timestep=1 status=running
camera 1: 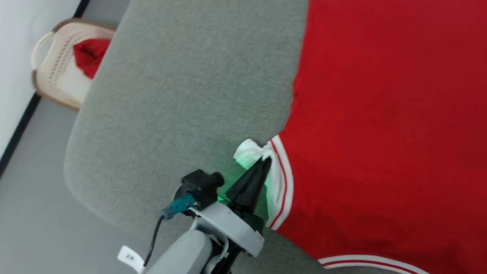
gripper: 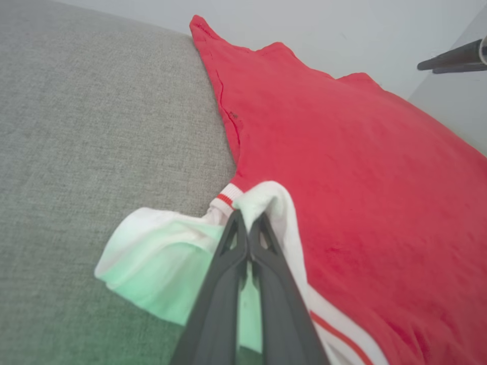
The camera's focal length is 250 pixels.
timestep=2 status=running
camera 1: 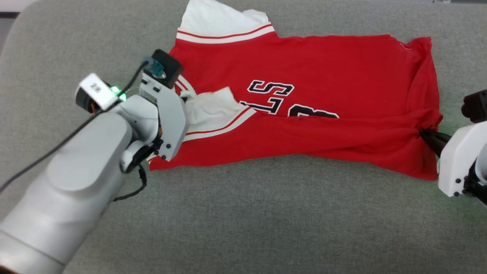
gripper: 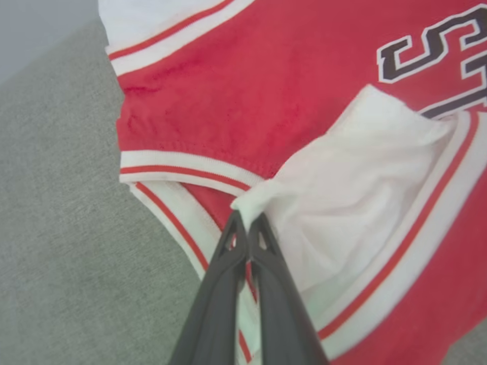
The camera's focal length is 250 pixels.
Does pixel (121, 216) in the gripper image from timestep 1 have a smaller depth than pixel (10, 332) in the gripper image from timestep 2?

yes

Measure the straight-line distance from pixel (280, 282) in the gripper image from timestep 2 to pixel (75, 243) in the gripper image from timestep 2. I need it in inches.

6

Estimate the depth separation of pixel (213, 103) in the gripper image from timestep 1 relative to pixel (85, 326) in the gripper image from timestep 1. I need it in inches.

4

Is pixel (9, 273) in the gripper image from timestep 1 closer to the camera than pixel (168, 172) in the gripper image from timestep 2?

yes

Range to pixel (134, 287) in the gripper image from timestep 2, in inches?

5

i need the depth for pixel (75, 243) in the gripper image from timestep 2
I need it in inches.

6

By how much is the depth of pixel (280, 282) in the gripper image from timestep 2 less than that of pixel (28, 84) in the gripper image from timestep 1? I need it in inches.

4

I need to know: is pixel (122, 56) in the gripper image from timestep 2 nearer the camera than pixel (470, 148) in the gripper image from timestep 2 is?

no

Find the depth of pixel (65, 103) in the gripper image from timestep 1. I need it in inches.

6

